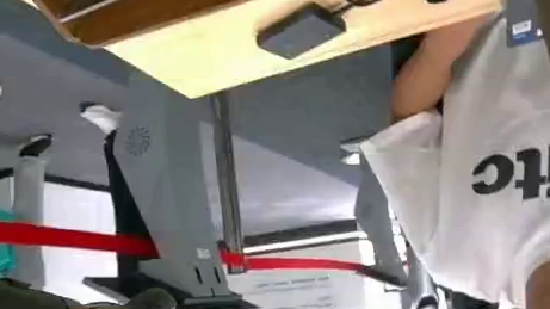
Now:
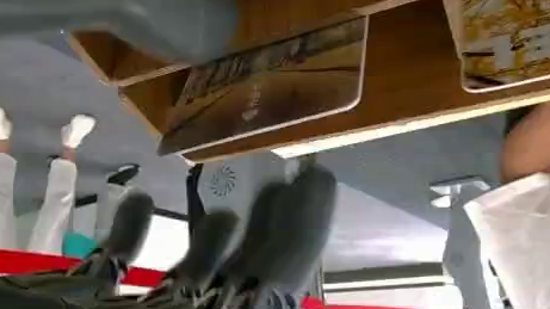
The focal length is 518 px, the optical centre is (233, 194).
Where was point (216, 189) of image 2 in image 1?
[132, 149]
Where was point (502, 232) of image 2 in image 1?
[394, 167]
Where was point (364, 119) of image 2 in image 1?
[226, 0]
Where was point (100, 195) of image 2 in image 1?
[15, 168]
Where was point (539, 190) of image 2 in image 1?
[423, 127]
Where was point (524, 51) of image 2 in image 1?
out of view
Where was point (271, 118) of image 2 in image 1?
out of view
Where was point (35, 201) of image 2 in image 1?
out of view
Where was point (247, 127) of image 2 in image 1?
out of view
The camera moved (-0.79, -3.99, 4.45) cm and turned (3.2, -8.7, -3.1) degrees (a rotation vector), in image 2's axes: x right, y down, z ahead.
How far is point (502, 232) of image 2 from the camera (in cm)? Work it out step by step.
Same point in image 1: (394, 167)
Lens distortion: small
Without the rotation = (394, 167) rotated by (-3.2, 8.7, 3.1) degrees = (486, 207)
Disparity in y = 207 - 232 = -25 px
Pixels from centre = 207 - 194 = 13 px
Depth = (focal length * move down - pixels from centre * move ahead) / disparity = (518 * (-3.99) - 13 * 4.45) / (-25) = (-2066.82 - 57.85) / (-25) = -2124.67 / (-25) = 85.0 cm
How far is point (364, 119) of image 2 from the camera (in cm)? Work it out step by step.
Same point in image 1: (226, 0)
Lens distortion: small
Without the rotation = (226, 0) rotated by (-3.2, 8.7, 3.1) degrees = (314, 32)
Disparity in y = 32 - 119 = -87 px
Pixels from centre = 32 - 194 = -162 px
Depth = (focal length * move down - pixels from centre * move ahead) / disparity = (518 * (-3.99) - (-162) * 4.45) / (-87) = (-2066.82 - (-720.9)) / (-87) = -1345.92 / (-87) = 15.5 cm
